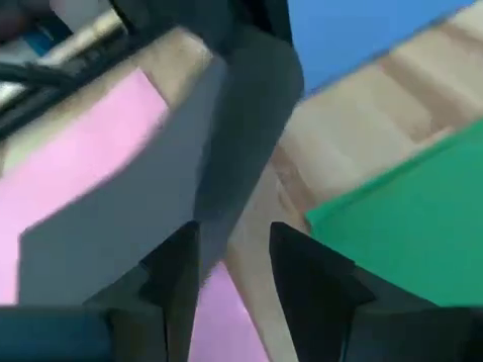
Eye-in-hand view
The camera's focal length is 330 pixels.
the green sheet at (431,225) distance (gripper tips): 0.136 m
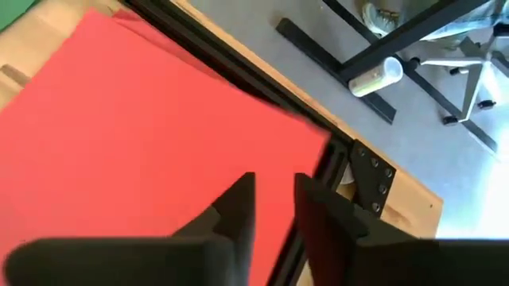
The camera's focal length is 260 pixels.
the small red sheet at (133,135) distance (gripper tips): 0.160 m
